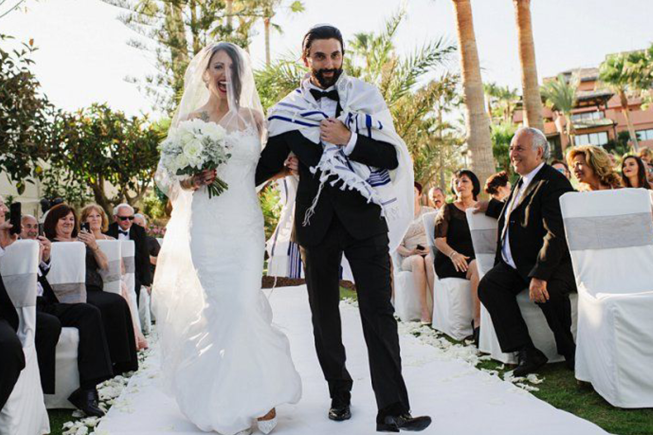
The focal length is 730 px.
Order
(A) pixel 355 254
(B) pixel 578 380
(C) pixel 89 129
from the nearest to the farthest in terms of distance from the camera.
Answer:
(A) pixel 355 254
(B) pixel 578 380
(C) pixel 89 129

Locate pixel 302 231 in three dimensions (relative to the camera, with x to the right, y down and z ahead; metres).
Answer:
(-0.14, 0.08, 4.18)

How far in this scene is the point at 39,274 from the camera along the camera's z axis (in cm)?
528

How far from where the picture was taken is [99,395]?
5320 mm

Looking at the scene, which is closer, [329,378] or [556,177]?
[329,378]

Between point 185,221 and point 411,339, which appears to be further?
point 411,339

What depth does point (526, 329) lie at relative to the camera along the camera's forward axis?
542 cm

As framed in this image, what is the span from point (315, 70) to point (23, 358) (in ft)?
7.22

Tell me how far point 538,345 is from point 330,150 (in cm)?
257

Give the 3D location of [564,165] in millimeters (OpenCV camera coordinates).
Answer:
(2901, -640, 8914)

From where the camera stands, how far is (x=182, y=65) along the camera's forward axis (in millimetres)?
19141

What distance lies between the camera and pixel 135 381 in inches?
226

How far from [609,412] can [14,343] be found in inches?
130

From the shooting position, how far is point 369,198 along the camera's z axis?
399 cm

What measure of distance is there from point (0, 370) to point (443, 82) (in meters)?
11.5

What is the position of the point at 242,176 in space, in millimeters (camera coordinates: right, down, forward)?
(-503, -247, 4406)

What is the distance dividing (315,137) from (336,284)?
2.84 feet

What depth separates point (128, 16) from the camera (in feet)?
63.5

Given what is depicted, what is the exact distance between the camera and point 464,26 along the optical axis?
12133mm

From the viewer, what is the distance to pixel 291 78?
44.0 feet

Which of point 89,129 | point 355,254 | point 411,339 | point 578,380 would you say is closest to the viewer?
point 355,254

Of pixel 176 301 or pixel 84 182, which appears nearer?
pixel 176 301

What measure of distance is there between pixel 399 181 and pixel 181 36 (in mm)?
16110
